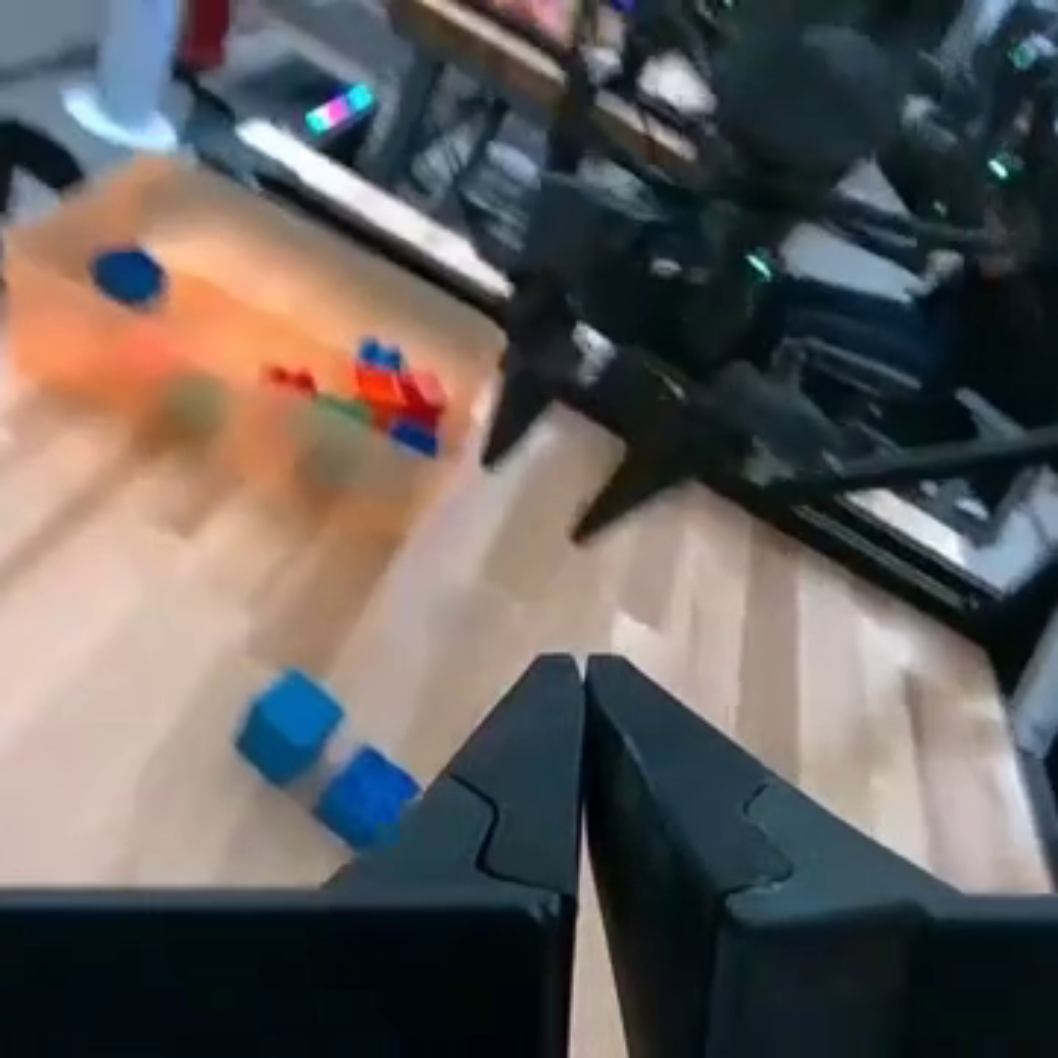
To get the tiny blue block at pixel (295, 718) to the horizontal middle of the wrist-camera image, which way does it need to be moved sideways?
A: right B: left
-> A: right
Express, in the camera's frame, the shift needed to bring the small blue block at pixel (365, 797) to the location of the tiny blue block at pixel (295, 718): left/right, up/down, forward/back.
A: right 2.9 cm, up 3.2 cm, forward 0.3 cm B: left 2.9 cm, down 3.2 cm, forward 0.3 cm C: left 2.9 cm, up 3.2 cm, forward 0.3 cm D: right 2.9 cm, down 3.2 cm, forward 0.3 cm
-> C: left 2.9 cm, up 3.2 cm, forward 0.3 cm
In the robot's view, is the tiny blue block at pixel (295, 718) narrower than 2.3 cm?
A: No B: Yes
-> A: No
